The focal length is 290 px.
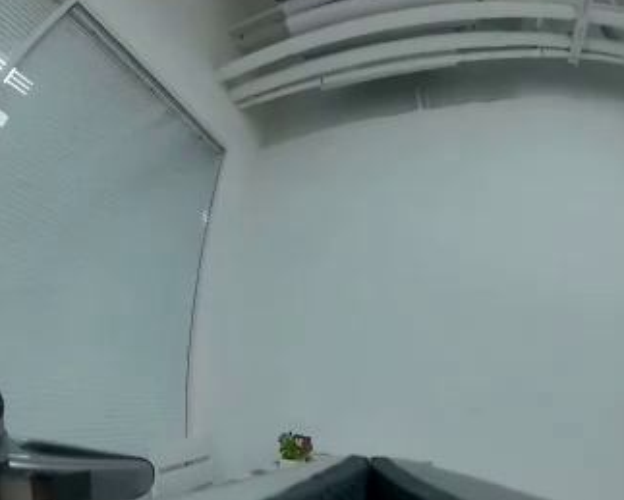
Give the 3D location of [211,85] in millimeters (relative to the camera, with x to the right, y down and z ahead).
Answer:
(-592, -952, 1652)

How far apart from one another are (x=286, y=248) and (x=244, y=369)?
677mm

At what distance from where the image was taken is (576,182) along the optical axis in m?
1.061

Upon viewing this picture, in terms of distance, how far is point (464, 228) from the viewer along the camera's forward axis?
121.4 centimetres

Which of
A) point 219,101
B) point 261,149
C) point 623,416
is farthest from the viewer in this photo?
point 261,149

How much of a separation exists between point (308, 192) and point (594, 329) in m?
1.562

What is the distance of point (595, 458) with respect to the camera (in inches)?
23.19

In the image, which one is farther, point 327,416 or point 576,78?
point 576,78

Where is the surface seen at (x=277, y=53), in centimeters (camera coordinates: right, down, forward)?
(-21.4, -106.5, 151.8)

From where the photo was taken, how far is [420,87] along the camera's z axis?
1.688 meters

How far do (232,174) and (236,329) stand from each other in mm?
892

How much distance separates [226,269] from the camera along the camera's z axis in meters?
1.593

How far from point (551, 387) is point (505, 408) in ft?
0.684

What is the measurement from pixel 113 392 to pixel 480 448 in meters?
1.404

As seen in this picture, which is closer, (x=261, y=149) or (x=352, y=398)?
(x=352, y=398)

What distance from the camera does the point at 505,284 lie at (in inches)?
40.86

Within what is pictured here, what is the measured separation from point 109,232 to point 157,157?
425mm

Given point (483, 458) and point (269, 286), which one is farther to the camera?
point (269, 286)

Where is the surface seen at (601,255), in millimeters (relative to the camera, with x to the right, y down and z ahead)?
(1220, -44, 891)

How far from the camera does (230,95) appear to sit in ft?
5.851

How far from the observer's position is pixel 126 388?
3.127 feet

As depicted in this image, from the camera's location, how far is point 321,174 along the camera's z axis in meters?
1.703

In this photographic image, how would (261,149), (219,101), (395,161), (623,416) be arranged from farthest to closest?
(261,149)
(219,101)
(395,161)
(623,416)
